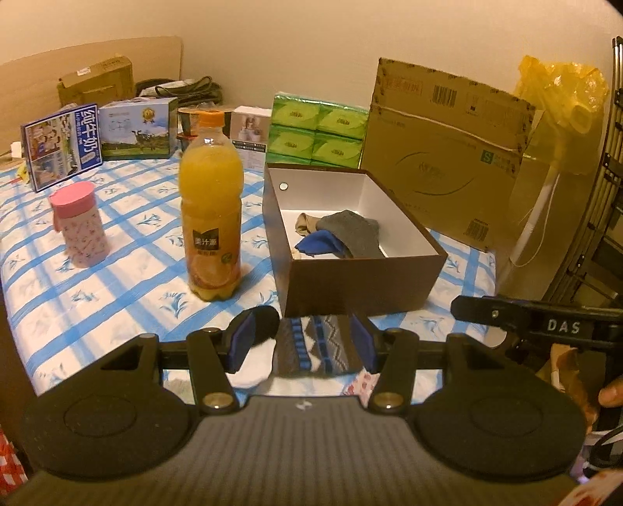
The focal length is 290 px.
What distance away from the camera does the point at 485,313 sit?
170mm

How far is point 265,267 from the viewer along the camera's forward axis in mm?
508

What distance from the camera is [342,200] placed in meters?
0.701

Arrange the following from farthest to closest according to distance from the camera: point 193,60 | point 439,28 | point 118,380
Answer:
point 193,60
point 439,28
point 118,380

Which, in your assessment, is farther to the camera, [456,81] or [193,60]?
[193,60]

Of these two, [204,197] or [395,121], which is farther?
[395,121]

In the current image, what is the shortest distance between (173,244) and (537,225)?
111.2cm

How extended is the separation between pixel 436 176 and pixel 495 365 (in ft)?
2.192

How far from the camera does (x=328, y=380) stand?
34.2cm

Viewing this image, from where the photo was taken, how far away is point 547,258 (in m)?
0.801

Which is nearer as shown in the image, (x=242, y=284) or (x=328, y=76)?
(x=242, y=284)

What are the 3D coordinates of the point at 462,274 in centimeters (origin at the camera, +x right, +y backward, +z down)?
(34.6, -56.6, 6.2)

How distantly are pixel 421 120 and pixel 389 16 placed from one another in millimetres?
778

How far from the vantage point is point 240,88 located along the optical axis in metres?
1.466

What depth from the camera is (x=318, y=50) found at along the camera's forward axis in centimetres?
116.7

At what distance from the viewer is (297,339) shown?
0.365 metres

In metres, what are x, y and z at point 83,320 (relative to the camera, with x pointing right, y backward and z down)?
(-0.333, -0.334, 0.112)

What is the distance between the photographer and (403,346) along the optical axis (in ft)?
0.284

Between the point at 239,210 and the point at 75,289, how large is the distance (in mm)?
323

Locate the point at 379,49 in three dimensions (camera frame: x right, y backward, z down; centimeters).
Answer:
(33.1, -103.2, -86.3)

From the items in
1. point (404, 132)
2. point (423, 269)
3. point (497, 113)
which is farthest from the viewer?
point (404, 132)

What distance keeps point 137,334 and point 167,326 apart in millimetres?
47

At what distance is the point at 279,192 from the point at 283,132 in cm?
21.8
